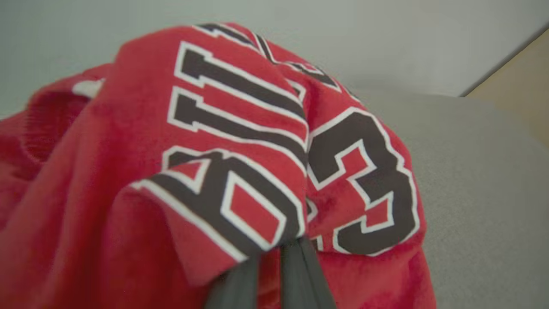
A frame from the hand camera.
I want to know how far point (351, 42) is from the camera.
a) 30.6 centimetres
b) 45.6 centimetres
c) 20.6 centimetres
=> b
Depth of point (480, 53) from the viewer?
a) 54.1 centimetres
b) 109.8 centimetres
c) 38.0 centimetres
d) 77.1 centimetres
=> a
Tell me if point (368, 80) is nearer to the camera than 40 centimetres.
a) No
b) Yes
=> a
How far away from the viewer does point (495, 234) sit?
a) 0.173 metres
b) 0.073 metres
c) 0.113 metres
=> a
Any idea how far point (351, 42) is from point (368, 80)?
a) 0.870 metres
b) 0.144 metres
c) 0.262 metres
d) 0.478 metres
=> b
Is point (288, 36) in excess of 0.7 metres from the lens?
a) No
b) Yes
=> a
